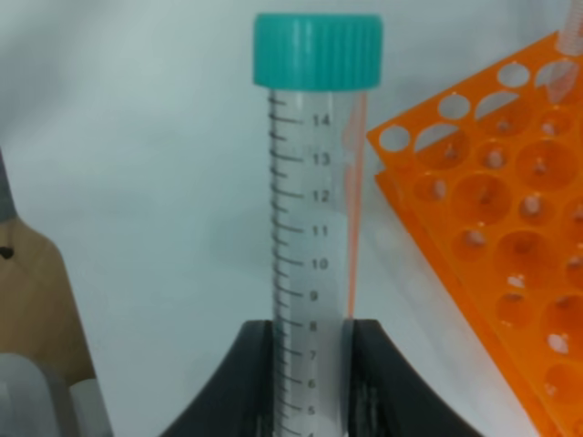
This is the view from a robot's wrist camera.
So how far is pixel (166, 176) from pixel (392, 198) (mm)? 162 millimeters
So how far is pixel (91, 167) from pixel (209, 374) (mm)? 183 millimeters
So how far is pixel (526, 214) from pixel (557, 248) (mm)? 25 millimeters
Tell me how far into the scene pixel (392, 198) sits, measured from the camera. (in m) 0.354 meters
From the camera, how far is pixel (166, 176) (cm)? 39.9 centimeters
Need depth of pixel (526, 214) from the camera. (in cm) 29.4 centimeters
